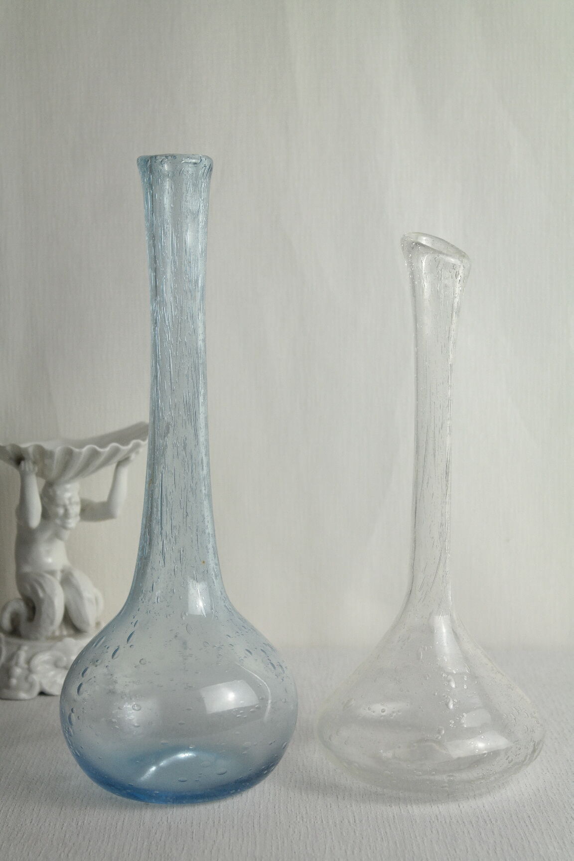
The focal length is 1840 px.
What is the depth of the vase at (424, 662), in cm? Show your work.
Opposite edges: (468, 257), (378, 785)
Physical size ≈ 31.5 cm
Size in the image = √((468 − 378)² + (785 − 257)²) = 536 px
Depth = focal length × physical size / size in the image = 1840 × 31.5 / 536 = 108.1 cm
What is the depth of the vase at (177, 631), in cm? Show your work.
Opposite edges: (177, 154), (177, 804)
Physical size ≈ 37.7 cm
Size in the image = 804 − 154 = 650 px
Depth = focal length × physical size / size in the image = 1840 × 37.7 / 650 = 106.7 cm
